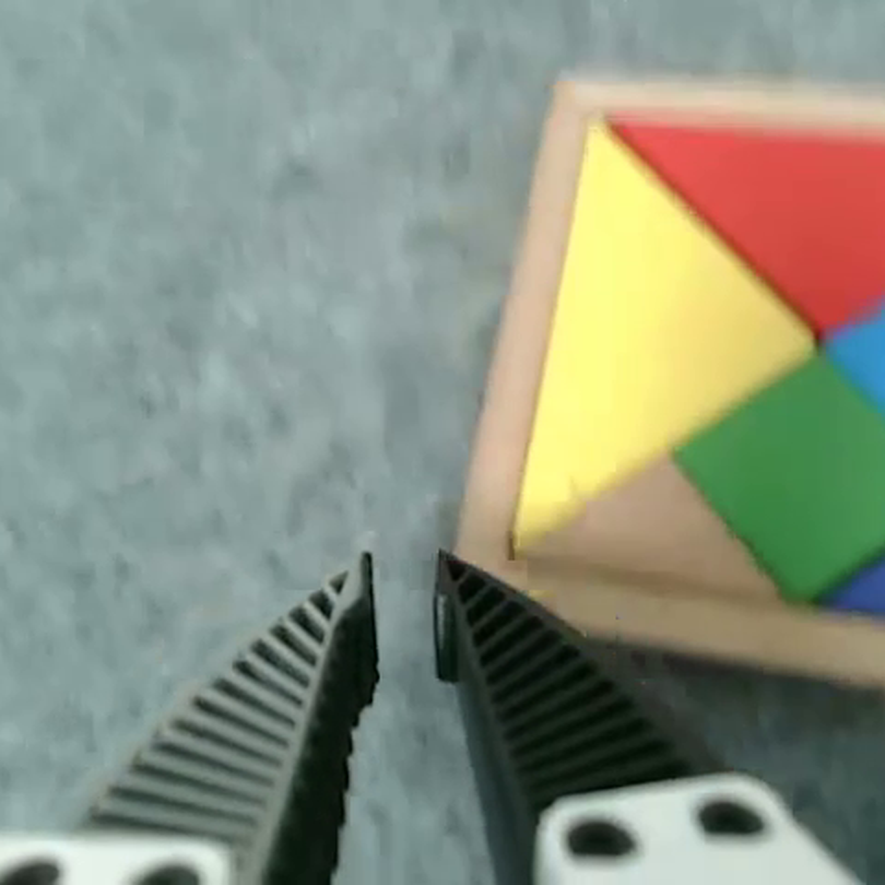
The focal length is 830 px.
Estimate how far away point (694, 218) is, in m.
0.152
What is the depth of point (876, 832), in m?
0.130
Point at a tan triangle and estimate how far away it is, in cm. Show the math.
Position in the image: (646, 526)
Edges: (648, 574), (668, 460)
Span in the image = sqrt((668 - 648)**2 + (574 - 460)**2) = 116 px
Actual span ~ 2.0 cm
Depth = focal length * actual span / span in the image = 830 * 2.0 / 116 = 14.3 cm
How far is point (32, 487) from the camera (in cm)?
16.8
